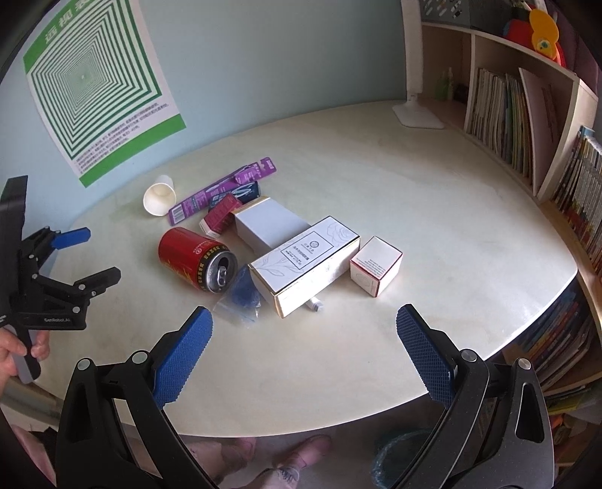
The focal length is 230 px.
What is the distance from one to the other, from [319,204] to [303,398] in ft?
0.879

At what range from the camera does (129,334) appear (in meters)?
0.265

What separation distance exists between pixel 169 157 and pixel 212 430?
0.719 metres

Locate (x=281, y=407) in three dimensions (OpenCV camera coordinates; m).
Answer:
(-0.022, 0.165, 0.190)

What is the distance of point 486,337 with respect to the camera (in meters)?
0.182

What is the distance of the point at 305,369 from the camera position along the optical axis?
8.33 inches

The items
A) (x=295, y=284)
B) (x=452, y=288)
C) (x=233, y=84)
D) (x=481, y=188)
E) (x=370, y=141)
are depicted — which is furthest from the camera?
(x=233, y=84)

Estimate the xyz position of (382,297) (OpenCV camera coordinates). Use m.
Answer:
(0.089, 0.059, 0.243)

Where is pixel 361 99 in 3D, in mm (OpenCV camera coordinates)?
(180, -450, 591)

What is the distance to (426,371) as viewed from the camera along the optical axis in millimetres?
74

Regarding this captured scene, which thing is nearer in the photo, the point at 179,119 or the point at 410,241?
the point at 410,241

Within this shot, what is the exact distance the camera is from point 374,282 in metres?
0.222

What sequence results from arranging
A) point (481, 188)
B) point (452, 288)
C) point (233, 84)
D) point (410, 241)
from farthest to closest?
point (233, 84) → point (481, 188) → point (410, 241) → point (452, 288)

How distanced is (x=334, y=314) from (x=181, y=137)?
651mm

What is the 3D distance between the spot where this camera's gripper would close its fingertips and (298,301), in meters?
0.102

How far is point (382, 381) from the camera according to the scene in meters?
0.189

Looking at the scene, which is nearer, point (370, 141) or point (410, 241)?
point (410, 241)

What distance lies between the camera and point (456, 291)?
225mm

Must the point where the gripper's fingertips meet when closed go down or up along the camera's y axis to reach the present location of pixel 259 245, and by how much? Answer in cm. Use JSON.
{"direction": "up", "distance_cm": 3.5}

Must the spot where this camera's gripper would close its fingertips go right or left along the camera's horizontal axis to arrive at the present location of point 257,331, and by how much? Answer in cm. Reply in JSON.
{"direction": "left", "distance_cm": 5.4}

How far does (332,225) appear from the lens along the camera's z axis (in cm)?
25.4

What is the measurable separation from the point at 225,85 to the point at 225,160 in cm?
23.2

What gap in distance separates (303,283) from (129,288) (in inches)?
13.05

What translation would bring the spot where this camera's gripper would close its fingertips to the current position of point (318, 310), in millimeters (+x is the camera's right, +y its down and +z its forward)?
(16, 37, 120)

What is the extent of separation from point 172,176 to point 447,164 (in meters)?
0.651

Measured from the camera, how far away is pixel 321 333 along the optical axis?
23.3 cm
